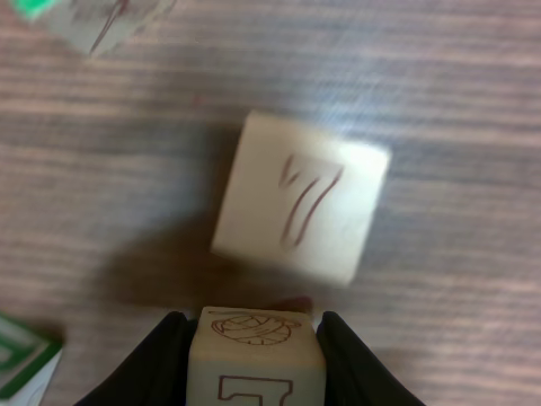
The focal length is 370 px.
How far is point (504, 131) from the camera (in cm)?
10.3
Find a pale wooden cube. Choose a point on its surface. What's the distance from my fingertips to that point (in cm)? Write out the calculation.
Where the fingertips would meet: at (240, 333), depth ≈ 9.5 cm
Pale wooden cube: at (256, 353), depth ≈ 7.4 cm
Forward = object depth - fingertip depth = 7.4 - 9.5 = -2.1 cm
Right of the fingertips ≈ 0.4 cm
Down from the fingertips ≈ -0.3 cm
Distance = √(forward² + right² + down²) = √((-2.1)² + 0.4² + (-0.3)²) = 2.2 cm
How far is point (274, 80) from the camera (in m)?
0.103
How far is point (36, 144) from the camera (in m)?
0.106
